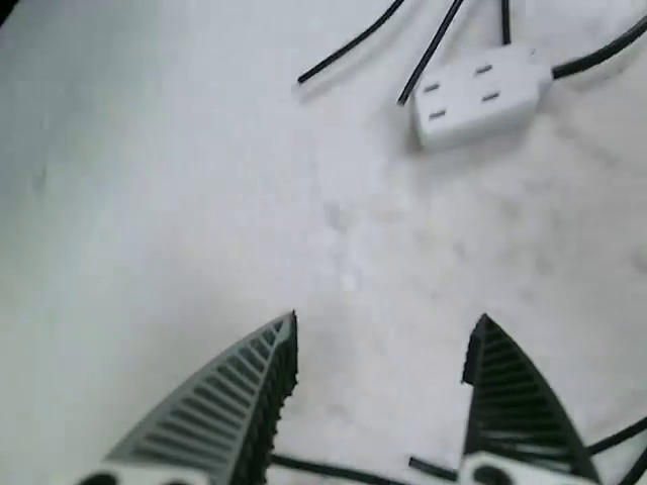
How long is it, the white plug @ <481, 95>, in millimetres? No need to be exact.
=> around 58mm
distance from camera to the white plug @ <481, 95>, in millimetres? No need to be exact.
=> 192mm, roughly.
I'm about to grab the white plug @ <481, 95>. How wide is it, in millimetres? No need to be exact.
=> About 33mm.
